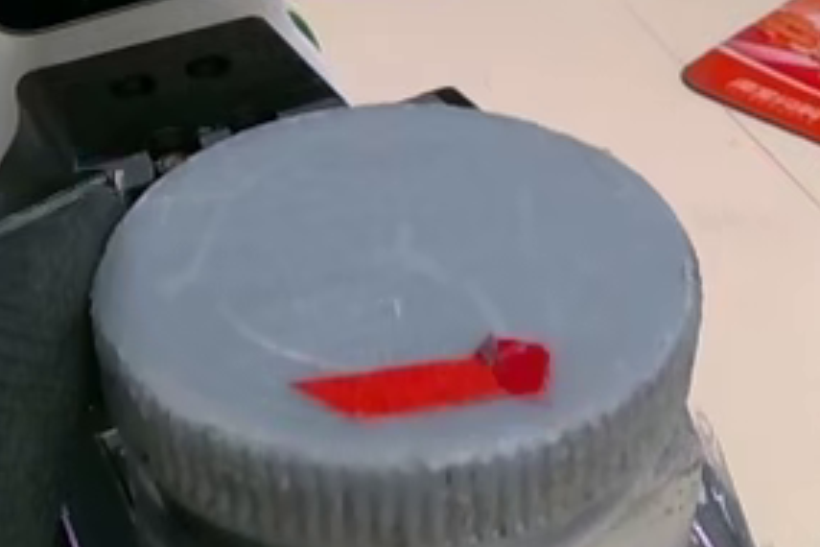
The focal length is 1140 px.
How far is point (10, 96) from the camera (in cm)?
15.2
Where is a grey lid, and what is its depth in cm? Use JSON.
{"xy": [335, 243], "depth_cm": 9.0}
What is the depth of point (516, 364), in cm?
7.6
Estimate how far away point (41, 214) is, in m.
0.075
